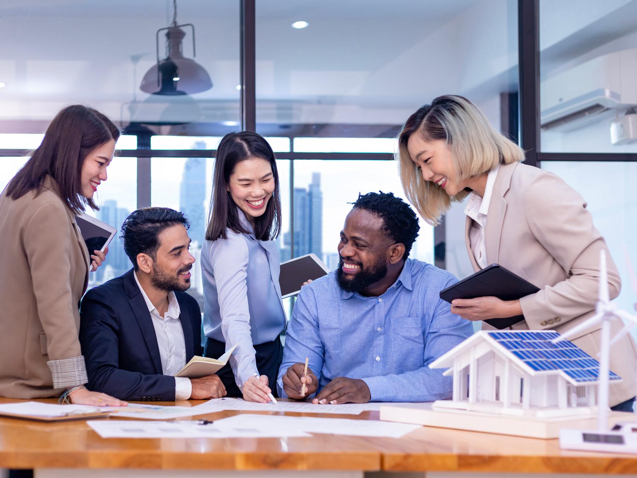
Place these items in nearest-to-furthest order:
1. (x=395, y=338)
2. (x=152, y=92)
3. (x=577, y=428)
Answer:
(x=577, y=428) → (x=395, y=338) → (x=152, y=92)

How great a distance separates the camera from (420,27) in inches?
173

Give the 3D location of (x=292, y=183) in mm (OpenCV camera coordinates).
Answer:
(-165, -357, 4205)

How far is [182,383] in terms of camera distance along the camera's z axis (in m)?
2.09

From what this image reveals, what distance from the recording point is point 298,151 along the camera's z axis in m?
4.21

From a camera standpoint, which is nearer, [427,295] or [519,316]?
[519,316]

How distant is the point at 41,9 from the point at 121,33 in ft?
1.68

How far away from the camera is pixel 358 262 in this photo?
2.38m

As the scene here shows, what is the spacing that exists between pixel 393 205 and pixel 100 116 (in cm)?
110

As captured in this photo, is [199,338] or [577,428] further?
[199,338]

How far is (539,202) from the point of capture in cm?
192

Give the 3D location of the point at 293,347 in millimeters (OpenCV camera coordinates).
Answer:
(-91, 388, 2354)

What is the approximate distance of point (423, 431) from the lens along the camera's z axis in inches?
61.2

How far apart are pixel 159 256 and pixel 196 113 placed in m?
1.91

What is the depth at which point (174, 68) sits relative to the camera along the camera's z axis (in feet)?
13.7

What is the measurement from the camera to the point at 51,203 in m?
2.04

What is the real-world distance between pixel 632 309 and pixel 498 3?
2094 millimetres

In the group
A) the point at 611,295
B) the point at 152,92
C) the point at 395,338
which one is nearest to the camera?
the point at 611,295

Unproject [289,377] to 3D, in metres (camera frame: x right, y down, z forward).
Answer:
(-0.09, 0.45, 2.11)

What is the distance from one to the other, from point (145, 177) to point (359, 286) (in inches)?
86.3

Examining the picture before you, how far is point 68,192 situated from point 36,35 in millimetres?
2480

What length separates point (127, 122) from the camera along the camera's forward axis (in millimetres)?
4152
